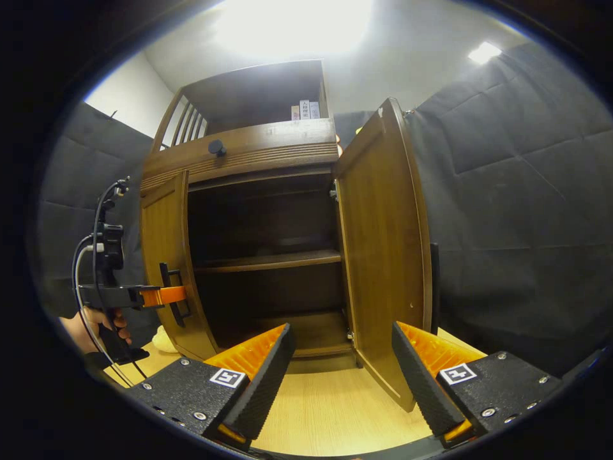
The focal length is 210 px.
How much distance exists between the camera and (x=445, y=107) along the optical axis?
0.671m

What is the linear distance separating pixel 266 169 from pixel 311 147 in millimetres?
120

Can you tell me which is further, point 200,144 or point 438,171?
point 438,171

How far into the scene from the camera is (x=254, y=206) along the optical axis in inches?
28.60

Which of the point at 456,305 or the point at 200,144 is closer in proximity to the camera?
the point at 200,144

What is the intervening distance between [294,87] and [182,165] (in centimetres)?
54.9

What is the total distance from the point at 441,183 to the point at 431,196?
9.5 cm

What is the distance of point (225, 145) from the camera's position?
18.09 inches

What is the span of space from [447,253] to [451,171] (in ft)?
1.399

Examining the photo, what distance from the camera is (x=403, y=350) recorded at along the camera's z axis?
9.9 centimetres

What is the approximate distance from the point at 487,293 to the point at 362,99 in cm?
155.5

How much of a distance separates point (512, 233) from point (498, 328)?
1.321 ft

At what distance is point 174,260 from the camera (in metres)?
0.321

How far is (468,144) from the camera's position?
58.2 cm

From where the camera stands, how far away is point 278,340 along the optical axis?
0.123m

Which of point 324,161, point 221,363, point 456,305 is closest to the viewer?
point 221,363

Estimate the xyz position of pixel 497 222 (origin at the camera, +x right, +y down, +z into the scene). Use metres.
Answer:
(0.656, -0.036, 0.482)

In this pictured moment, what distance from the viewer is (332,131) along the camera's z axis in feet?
1.490

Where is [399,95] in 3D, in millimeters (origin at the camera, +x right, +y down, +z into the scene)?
(636, -1170, 1108)

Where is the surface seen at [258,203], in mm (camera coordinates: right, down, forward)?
(-175, -109, 728)

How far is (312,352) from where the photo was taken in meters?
0.432

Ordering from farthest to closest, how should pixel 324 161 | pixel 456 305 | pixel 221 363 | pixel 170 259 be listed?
pixel 456 305
pixel 324 161
pixel 170 259
pixel 221 363
